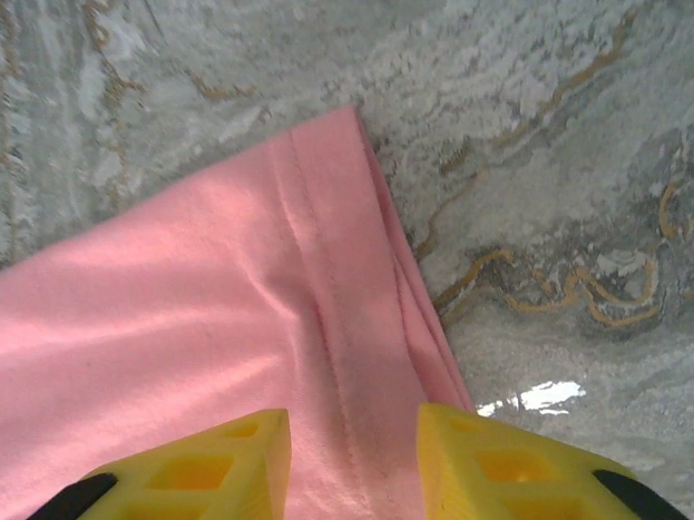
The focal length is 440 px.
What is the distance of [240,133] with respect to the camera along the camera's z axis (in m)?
0.118

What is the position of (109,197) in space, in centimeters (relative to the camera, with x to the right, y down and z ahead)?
(-7.0, -1.8, 12.8)

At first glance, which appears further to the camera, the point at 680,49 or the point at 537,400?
the point at 537,400

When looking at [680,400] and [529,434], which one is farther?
[680,400]

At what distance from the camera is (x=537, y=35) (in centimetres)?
10.2

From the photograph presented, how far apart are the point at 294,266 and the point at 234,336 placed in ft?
0.090

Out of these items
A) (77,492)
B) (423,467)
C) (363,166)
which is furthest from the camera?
(363,166)

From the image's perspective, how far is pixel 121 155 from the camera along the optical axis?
0.408 feet

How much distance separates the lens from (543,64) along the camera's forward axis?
103 millimetres

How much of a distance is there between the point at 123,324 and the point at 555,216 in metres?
0.125

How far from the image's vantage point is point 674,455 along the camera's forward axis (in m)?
0.118

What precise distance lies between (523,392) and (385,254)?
55 millimetres

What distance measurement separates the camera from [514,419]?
123 mm

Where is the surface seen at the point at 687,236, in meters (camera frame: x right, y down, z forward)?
(0.084, -0.006, 0.106)

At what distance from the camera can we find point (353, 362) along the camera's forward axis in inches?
4.80

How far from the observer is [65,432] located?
0.139m

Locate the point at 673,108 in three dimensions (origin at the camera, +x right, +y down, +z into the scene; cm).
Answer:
(7.6, -3.6, 10.1)

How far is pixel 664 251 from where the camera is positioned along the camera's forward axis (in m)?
0.107

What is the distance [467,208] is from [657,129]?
4.7 cm

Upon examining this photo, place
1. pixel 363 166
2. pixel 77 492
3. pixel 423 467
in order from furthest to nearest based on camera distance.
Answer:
pixel 363 166 → pixel 423 467 → pixel 77 492

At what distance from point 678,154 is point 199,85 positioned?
122 millimetres

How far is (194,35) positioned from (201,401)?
0.103 meters

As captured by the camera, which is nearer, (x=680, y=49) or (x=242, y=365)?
(x=680, y=49)
